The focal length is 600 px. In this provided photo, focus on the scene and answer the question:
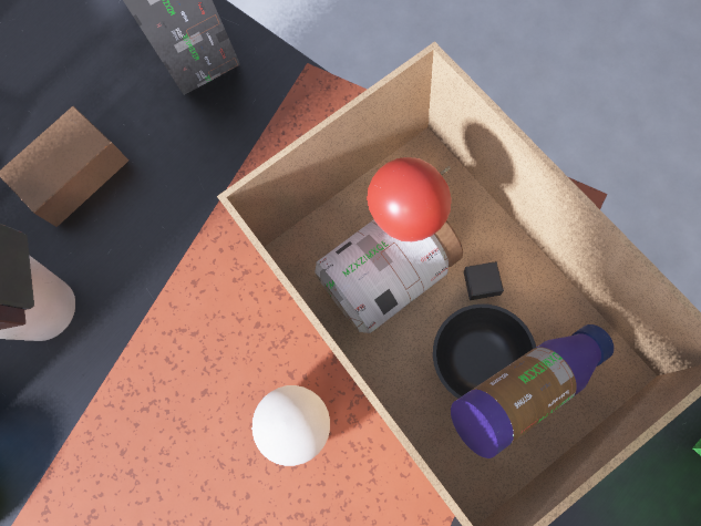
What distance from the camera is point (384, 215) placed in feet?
1.350

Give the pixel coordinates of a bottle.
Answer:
(528, 390)

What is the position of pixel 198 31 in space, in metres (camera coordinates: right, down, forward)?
(-0.136, -0.207, 0.535)

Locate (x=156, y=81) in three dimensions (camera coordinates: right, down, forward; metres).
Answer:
(-0.196, -0.184, 0.604)

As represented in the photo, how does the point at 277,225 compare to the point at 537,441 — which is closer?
the point at 537,441

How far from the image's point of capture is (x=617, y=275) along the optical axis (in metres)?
0.428

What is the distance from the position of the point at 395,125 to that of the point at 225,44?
18.9 centimetres

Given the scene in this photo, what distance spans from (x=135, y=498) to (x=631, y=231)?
4.095ft

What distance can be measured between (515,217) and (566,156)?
1031mm

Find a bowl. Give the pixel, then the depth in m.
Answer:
(477,346), 0.494 m

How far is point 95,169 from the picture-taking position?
0.554 meters

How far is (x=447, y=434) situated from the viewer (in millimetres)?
480

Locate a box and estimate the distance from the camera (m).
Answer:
[62,167], 0.542 m

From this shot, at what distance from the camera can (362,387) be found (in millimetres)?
381

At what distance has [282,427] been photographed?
437mm

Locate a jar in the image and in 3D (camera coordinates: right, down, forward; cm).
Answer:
(384,272), at (2.6, 0.7, 45.1)

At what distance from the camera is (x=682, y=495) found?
456mm

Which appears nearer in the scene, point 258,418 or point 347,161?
point 258,418

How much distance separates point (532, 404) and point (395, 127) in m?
0.255

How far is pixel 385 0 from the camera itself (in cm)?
162.6

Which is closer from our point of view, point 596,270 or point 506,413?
point 506,413
